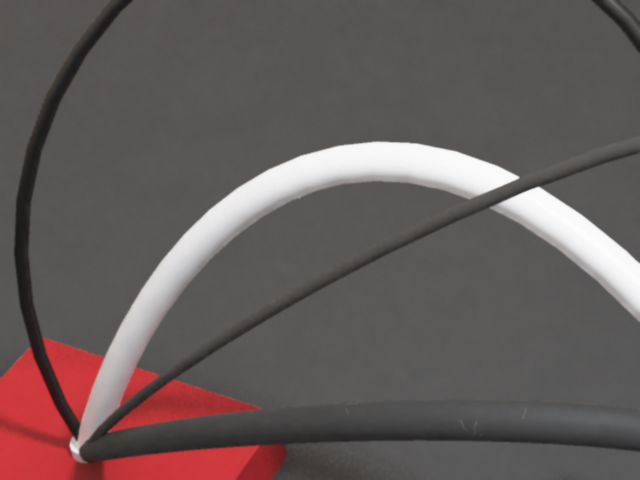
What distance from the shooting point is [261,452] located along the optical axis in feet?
1.86

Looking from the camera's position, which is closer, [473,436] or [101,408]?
[473,436]

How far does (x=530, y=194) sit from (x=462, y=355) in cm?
23.4

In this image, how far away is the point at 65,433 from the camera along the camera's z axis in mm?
574

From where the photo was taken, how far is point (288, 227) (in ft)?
2.35

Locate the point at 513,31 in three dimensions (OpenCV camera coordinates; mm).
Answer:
(114, -122, 847)

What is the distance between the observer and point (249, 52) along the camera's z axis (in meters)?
0.85

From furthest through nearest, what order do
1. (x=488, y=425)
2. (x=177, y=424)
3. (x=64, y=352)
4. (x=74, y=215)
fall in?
(x=74, y=215) → (x=64, y=352) → (x=177, y=424) → (x=488, y=425)

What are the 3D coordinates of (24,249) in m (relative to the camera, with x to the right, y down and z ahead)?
(-0.099, 0.003, 0.484)

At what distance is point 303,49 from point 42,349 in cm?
37.1

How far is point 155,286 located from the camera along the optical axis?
0.48m

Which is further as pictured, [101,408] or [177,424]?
[101,408]

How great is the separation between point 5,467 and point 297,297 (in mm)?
218

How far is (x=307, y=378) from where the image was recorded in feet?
2.07

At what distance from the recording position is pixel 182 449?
44.1 cm

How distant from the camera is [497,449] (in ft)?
1.94

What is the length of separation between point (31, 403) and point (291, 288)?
0.14 m

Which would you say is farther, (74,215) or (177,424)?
(74,215)

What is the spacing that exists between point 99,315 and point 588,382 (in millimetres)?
226

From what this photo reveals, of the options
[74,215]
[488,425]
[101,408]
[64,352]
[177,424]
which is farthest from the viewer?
[74,215]

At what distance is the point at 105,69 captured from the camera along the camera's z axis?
845 mm

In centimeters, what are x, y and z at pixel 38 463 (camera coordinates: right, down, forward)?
(-11.0, 8.7, 56.2)

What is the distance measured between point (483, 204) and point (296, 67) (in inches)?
19.55
